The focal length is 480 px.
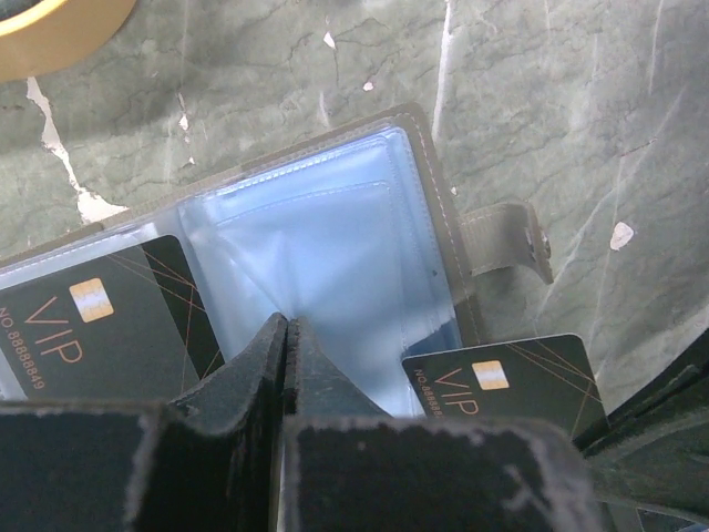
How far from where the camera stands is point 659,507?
0.474 ft

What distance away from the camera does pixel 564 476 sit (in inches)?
1.29

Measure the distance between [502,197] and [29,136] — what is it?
0.485 ft

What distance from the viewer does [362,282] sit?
5.99 inches

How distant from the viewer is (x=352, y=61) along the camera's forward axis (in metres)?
0.15

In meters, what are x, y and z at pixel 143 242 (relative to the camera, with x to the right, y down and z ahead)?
(-0.061, -0.007, 0.134)

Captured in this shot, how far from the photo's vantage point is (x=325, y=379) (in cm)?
9.3

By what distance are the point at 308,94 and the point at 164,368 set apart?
93mm

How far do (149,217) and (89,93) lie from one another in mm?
38

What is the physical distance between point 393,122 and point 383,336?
6.8 cm

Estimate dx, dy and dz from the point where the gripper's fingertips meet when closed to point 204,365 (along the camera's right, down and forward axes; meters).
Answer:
(-0.025, 0.012, -0.006)

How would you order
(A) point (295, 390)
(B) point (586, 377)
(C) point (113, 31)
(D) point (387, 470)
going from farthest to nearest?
1. (B) point (586, 377)
2. (C) point (113, 31)
3. (A) point (295, 390)
4. (D) point (387, 470)

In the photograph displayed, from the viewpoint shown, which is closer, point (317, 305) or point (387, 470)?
point (387, 470)

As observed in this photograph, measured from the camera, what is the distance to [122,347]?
0.14 meters

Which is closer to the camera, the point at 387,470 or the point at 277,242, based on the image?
the point at 387,470

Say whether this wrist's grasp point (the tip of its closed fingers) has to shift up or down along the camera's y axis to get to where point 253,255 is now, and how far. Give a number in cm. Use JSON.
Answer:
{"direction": "up", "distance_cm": 2.2}

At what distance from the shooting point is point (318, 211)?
0.14m

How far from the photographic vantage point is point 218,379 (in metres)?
0.09

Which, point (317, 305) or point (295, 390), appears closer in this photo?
point (295, 390)

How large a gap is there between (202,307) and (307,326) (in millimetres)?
34

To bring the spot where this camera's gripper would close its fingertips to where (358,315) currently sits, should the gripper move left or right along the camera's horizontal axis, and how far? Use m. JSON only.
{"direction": "right", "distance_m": 0.021}

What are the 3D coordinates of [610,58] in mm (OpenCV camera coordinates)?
(86, -70, 169)

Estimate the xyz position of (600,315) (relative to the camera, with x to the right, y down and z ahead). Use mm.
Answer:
(92, 19, 188)

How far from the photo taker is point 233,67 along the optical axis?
0.14 m

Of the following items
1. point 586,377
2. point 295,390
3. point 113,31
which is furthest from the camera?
point 586,377

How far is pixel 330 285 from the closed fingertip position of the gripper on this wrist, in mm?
18
